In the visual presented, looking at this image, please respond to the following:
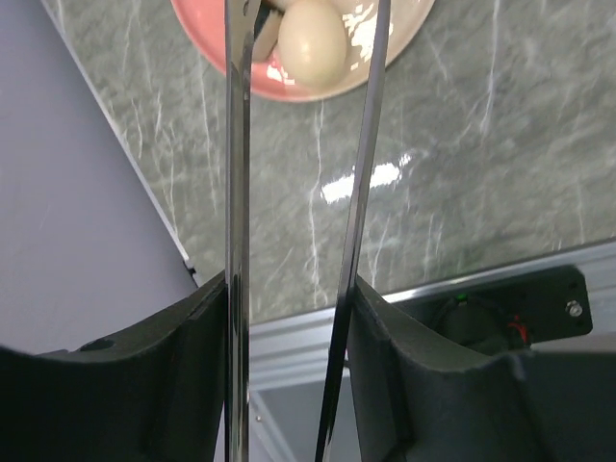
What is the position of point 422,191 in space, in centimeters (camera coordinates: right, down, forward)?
(10.0, -3.7, 32.5)

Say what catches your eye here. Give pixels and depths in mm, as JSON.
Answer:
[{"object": "pink plate", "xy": [289, 90], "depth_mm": 301}, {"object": "whitish ball", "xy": [310, 43], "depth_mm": 250}]

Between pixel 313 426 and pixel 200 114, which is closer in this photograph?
pixel 200 114

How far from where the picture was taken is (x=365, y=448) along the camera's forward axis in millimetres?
97

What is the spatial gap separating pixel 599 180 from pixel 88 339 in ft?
1.43

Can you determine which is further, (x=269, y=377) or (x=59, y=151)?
(x=269, y=377)

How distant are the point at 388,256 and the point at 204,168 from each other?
0.634ft

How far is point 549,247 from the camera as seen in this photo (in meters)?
0.32

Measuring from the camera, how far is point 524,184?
1.002 ft

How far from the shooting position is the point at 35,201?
302 mm

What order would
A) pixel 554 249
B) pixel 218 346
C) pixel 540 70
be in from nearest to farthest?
pixel 218 346, pixel 540 70, pixel 554 249

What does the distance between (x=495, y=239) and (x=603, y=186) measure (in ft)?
0.29

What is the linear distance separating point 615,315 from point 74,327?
467 mm

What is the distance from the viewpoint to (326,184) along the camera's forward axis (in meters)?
0.34

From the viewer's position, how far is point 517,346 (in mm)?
273

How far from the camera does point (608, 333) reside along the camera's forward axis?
339 mm

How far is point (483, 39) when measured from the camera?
0.891 ft

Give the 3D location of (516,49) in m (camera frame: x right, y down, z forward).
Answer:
(0.152, -0.133, 0.270)
